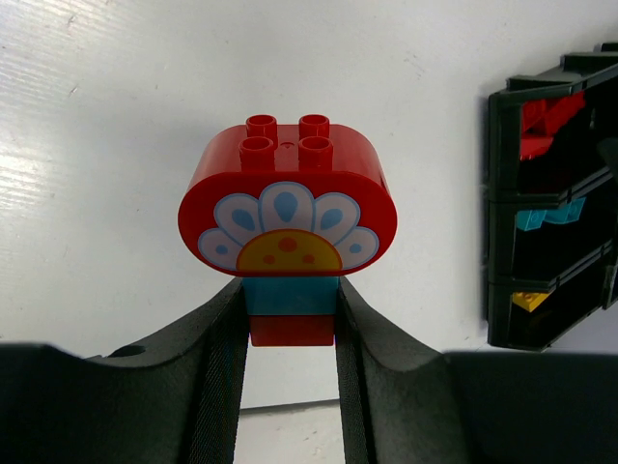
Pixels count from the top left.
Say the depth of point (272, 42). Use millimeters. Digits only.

280

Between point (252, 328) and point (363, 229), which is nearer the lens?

point (363, 229)

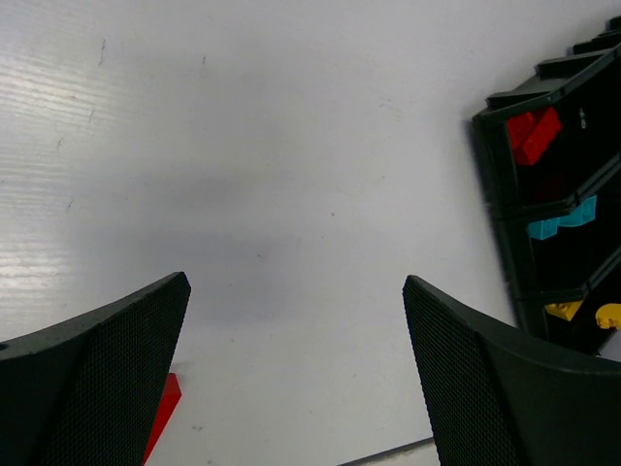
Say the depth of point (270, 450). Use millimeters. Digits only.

371

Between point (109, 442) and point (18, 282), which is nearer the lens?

point (109, 442)

